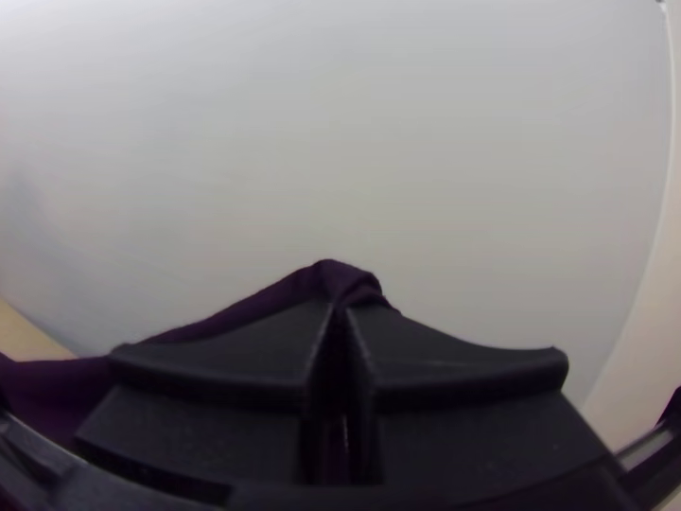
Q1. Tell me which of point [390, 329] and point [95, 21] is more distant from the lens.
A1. point [95, 21]

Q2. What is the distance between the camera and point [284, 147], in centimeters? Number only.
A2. 42.4

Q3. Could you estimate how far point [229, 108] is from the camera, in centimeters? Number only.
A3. 40.4

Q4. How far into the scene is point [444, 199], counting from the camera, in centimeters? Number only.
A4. 45.3

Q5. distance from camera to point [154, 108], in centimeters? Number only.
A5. 39.3

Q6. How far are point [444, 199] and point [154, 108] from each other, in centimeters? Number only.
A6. 45.7

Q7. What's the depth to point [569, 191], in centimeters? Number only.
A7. 46.0

